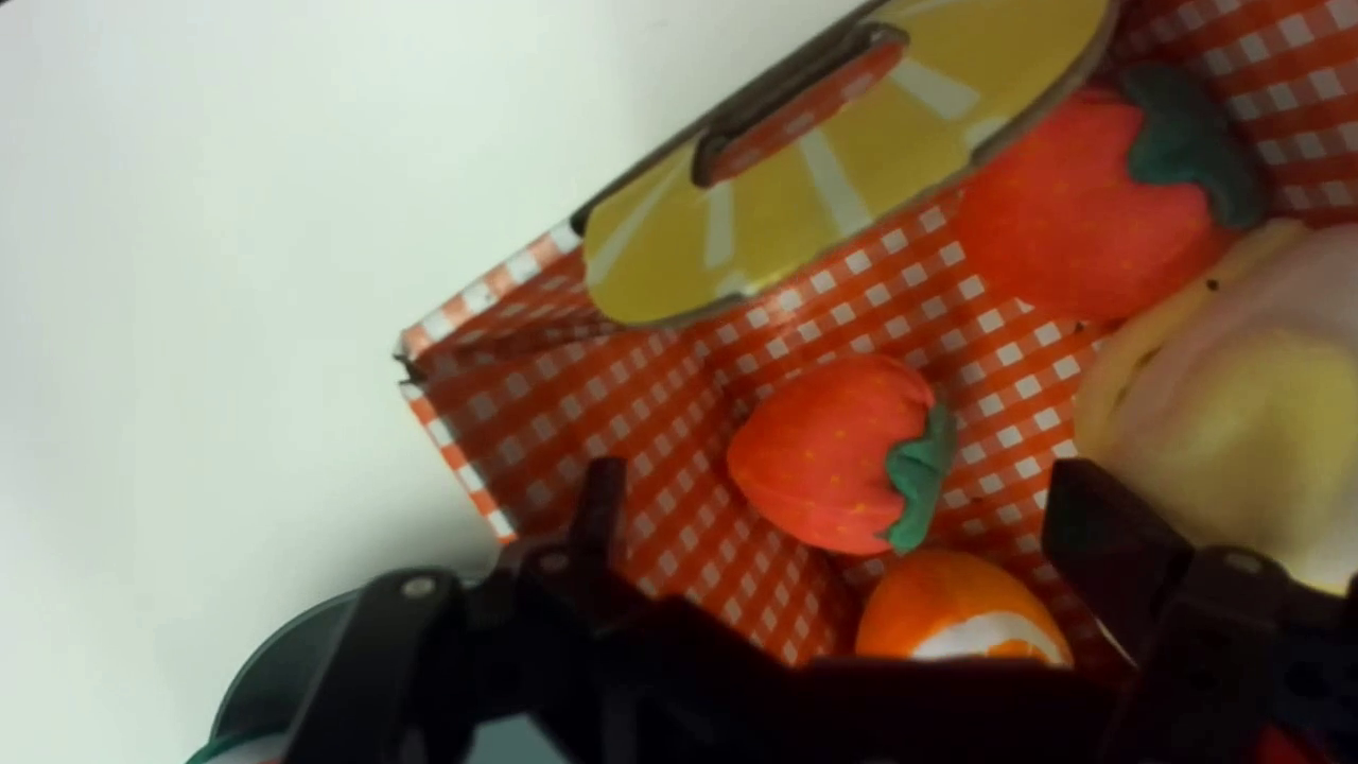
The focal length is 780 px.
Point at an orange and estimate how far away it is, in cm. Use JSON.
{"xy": [956, 606], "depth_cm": 19.1}
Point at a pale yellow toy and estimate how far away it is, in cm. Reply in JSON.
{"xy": [1221, 436], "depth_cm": 12.9}
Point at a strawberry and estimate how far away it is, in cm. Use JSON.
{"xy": [821, 455], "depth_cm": 17.9}
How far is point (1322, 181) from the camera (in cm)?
14.5
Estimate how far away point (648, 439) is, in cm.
19.4
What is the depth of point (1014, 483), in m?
0.22
